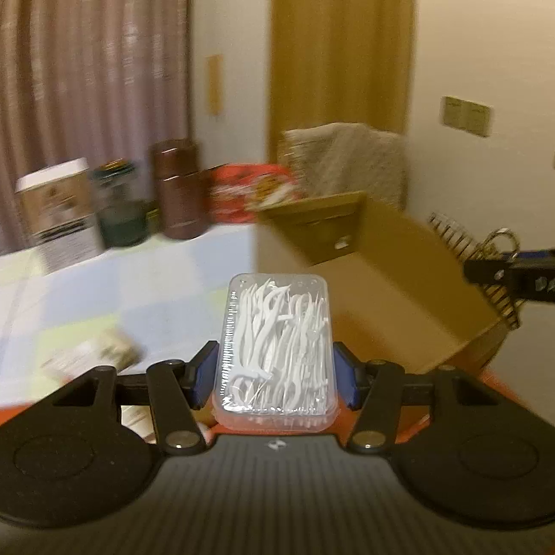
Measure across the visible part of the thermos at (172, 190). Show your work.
True size: about 10.8 cm
Endpoints: (153, 194), (206, 185)
Apparent size = sqrt((206 - 153)^2 + (194 - 185)^2) = 54 px
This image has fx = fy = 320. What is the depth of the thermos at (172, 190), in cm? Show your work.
Distance from the camera = focal length * true size / apparent size = 320 * 10.8 / 54 = 64.0 cm
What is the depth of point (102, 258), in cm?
57.2
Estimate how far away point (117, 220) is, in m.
0.57
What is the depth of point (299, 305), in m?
0.16
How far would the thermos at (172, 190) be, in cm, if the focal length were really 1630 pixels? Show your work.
Distance from the camera = focal length * true size / apparent size = 1630 * 10.8 / 54 = 326.0 cm
